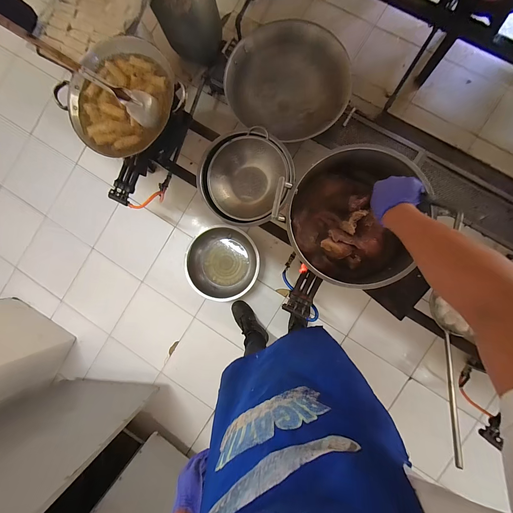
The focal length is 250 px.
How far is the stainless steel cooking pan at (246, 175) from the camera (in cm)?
109.4
